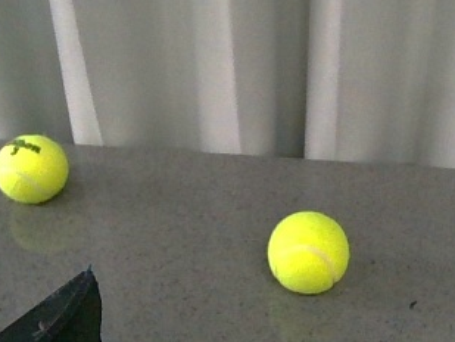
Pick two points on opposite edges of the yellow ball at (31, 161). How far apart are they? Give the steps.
True span ≈ 6.7 cm
Edges: (31, 134), (31, 202)
Apparent span = 202 − 134 = 68 px
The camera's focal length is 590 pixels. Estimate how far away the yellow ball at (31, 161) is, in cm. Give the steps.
Depth = focal length × true span ÷ apparent span = 590 × 6.7 ÷ 68 = 58.1 cm
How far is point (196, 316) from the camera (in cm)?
47.0
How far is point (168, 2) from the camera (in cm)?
62.4
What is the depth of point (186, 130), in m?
0.71
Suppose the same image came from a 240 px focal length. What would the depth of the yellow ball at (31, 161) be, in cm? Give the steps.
Depth = focal length × true span ÷ apparent span = 240 × 6.7 ÷ 68 = 23.6 cm
